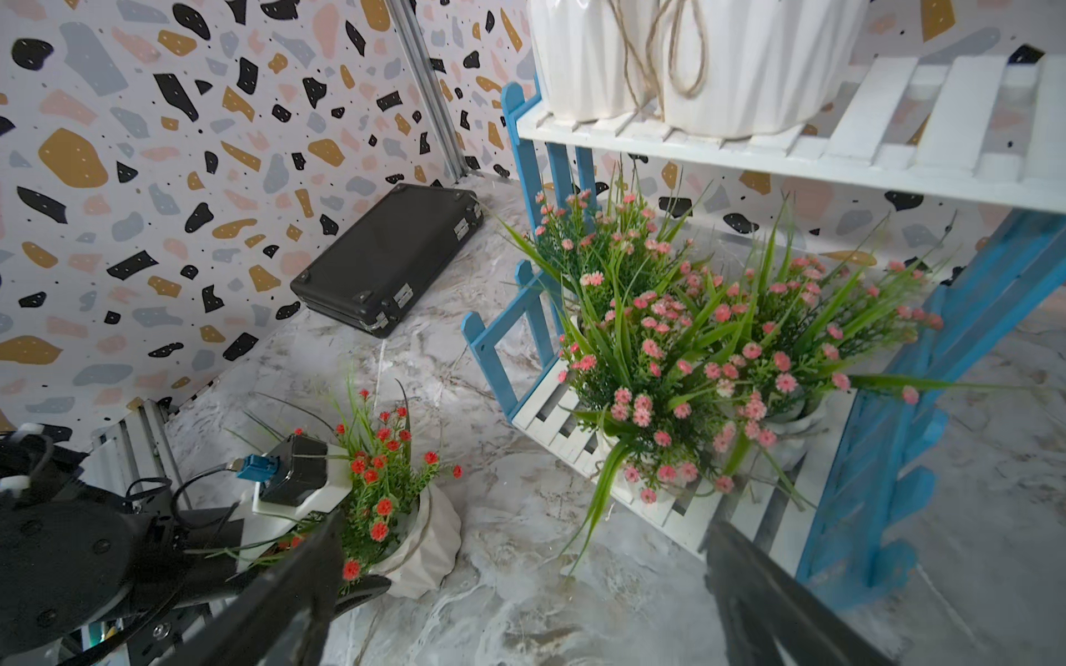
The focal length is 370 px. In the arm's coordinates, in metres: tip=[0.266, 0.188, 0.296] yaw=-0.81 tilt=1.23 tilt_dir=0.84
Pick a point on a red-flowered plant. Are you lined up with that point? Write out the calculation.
Red-flowered plant: pixel (381, 489)
Spot straight below the gripper: (609, 657)
Offset right in the image ~ -0.141 m
Offset up in the image ~ 0.079 m
Image right, in the arm's axes = (cos(yaw), sin(yaw)) = (cos(-0.81), sin(-0.81)) = (0.689, -0.724)
Image up, in the arm's axes = (-sin(yaw), cos(yaw)) = (0.724, 0.689)
Move = offset right * image right + offset up * image up = -0.141 * (0.689, -0.724) + 0.079 * (0.724, 0.689) = (-0.040, 0.157) m
New position = tip + move = (0.266, 0.188) + (-0.040, 0.157) = (0.226, 0.345) m
Length of the move = sqrt((-0.040)**2 + 0.157**2) = 0.162 m
Lined up (within 0.02 m)? 0.162 >= 0.02, so no
